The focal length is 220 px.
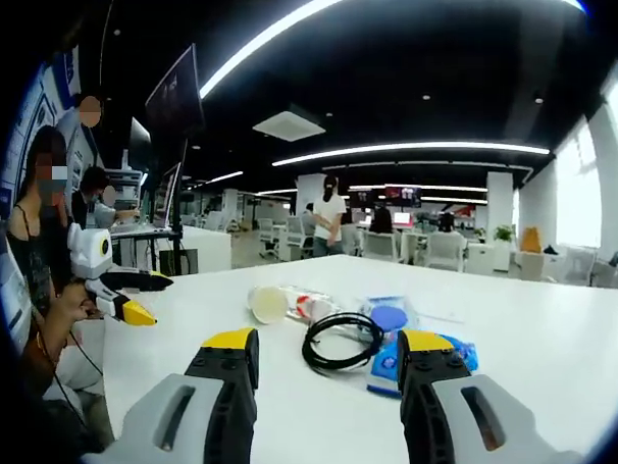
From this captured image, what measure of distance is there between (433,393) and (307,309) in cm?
37.6

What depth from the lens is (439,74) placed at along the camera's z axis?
188.0cm

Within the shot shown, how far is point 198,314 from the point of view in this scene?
15.71 inches

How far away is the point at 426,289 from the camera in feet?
2.05

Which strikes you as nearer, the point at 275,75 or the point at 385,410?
the point at 385,410

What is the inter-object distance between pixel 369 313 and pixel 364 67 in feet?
9.53

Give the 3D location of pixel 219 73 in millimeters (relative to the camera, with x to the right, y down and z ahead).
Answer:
(-1093, -1850, 1877)

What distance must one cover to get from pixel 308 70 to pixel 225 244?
2.41 metres

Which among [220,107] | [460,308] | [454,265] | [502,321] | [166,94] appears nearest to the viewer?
[502,321]

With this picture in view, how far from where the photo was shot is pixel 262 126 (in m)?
3.49

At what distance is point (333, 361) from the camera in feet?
0.86

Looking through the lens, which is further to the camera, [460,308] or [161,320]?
[460,308]

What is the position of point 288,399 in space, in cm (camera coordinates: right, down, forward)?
(-3.0, 20.1, 20.3)

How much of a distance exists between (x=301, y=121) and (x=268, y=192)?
94.38 inches

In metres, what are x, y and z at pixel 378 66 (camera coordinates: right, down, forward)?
(0.835, -2.120, 2.051)

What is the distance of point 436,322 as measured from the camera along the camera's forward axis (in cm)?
38.8

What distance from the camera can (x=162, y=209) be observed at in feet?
2.48

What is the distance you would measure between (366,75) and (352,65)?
0.28 m

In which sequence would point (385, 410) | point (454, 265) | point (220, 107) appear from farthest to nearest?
point (220, 107) > point (454, 265) > point (385, 410)

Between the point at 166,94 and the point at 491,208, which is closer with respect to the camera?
the point at 166,94

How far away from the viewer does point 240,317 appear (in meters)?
0.42

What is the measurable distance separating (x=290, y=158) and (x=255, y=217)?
1.71 metres

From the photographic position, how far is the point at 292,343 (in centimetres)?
33.8
